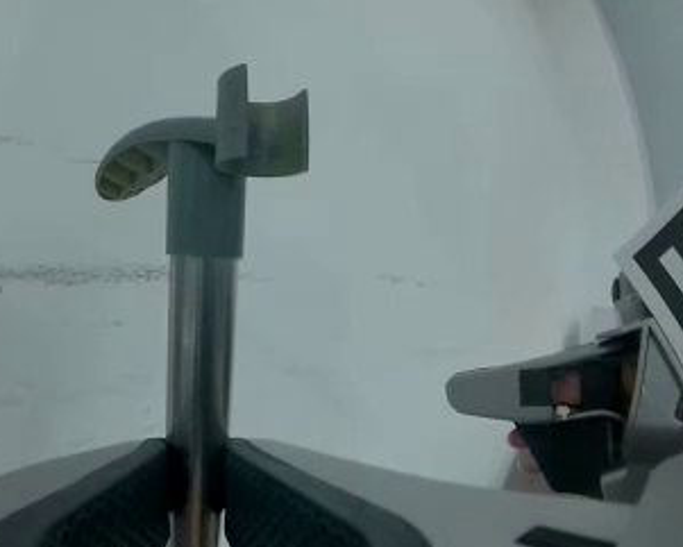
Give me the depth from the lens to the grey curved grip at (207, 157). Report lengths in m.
0.087
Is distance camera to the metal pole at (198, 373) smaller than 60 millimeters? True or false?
False.
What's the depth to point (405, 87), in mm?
492
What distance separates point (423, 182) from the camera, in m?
0.497
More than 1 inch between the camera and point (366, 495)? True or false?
True.
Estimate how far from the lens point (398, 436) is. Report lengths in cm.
44.7
